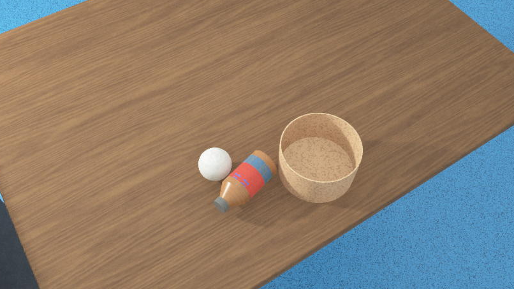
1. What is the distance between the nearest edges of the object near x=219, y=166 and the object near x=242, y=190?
About 0.006 m.
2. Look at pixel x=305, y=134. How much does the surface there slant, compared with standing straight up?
About 3°.
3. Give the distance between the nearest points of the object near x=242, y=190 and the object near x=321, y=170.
About 0.007 m.
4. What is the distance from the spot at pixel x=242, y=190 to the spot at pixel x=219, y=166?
About 0.068 m.
